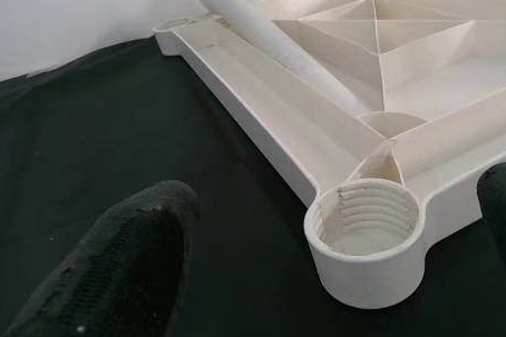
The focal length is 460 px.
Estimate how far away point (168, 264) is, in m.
0.08
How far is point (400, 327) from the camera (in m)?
0.20
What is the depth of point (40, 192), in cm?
34.8
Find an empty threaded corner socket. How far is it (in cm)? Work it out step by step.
Position in the image: (367, 237)
Opposite edges: (363, 179), (367, 308)
Size in pixels = sqrt((367 - 363)^2 + (308 - 179)^2) = 129 px
Physical size ≈ 5.6 cm
Depth = focal length * physical size / size in pixels = 460 * 5.6 / 129 = 20.0 cm
